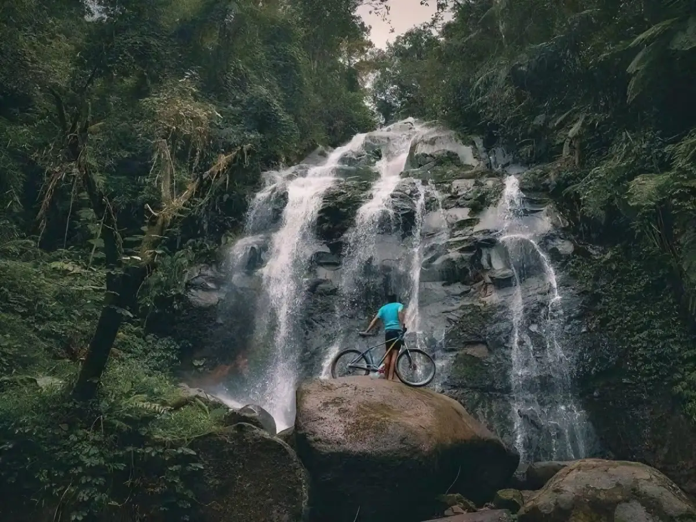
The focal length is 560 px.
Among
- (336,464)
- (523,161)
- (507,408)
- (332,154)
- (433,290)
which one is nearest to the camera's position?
(336,464)

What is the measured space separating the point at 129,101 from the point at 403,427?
15.2 metres

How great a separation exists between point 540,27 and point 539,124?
109 inches

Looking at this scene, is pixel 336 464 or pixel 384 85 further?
pixel 384 85

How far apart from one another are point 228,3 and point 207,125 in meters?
5.91

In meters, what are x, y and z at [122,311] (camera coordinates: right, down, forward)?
(-2.71, 0.60, 6.73)

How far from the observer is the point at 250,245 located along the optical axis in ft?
50.6

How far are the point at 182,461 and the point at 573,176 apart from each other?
11.5m

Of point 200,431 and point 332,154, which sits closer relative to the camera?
point 200,431

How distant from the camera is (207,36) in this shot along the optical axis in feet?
67.4

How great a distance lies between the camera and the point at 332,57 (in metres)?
29.8

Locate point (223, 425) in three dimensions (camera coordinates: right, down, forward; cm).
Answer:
(-184, 243, 825)

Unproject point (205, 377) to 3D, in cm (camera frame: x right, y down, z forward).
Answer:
(-328, 268, 1288)

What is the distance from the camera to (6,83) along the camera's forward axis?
13.7 metres

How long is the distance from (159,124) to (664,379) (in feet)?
43.2

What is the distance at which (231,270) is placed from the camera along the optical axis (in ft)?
48.7

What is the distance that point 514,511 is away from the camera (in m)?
6.98

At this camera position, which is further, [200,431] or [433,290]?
[433,290]

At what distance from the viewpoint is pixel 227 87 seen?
2102 centimetres

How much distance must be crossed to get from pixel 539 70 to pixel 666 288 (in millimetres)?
7913

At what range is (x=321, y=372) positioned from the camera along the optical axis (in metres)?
12.2

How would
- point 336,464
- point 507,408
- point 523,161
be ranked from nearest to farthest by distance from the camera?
1. point 336,464
2. point 507,408
3. point 523,161

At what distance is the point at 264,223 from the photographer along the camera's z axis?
16656mm
